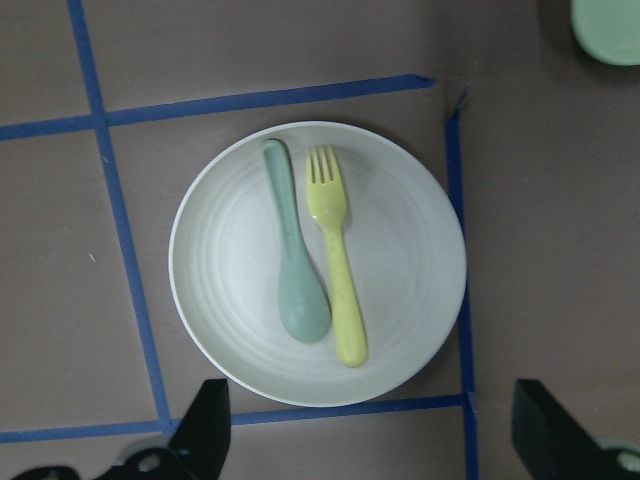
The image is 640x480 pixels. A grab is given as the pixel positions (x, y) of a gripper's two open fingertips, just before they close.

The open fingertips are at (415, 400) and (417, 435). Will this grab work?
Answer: No

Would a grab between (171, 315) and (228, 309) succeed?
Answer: Yes

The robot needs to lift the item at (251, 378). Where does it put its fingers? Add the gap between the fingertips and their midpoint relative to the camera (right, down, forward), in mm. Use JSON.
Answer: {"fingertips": [[156, 235], [227, 241]], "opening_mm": 51, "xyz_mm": [-97, 0, 333]}

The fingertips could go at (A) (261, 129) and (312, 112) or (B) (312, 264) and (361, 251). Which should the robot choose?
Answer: B

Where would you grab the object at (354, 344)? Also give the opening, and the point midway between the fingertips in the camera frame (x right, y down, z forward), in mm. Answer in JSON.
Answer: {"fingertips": [[311, 265], [364, 257]], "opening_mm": 38, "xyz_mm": [7, 16, 338]}

